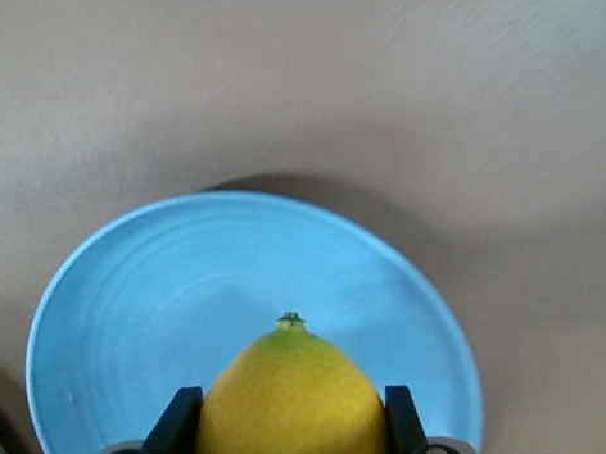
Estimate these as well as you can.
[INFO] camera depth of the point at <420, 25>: 191mm
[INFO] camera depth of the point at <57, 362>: 234mm
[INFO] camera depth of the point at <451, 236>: 209mm
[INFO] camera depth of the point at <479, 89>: 193mm
